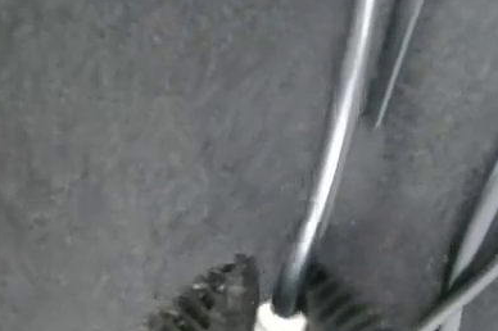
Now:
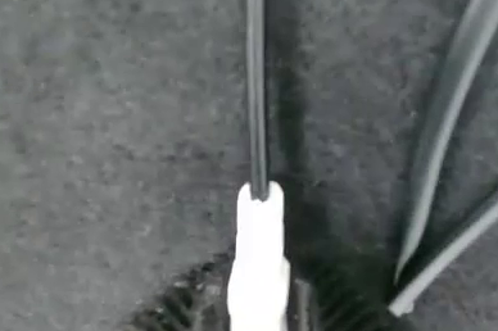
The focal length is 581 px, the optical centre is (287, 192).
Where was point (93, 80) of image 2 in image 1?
[215, 238]
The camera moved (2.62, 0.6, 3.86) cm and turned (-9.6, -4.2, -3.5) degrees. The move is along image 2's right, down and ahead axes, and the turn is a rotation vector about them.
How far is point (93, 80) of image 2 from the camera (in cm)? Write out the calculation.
Match in image 1: (215, 238)
Lens distortion: small
Without the rotation = (215, 238) rotated by (9.6, 4.2, 3.5) degrees = (258, 137)
Disparity in x = 258 - 93 = 165 px
Pixels from centre = 258 - 287 = -29 px
Depth = (focal length * move right - pixels from centre * move ahead) / disparity = (581 * 2.62 - (-29) * 3.86) / 165 = (1522.22 - (-111.94)) / 165 = 1634.16 / 165 = 9.9 cm
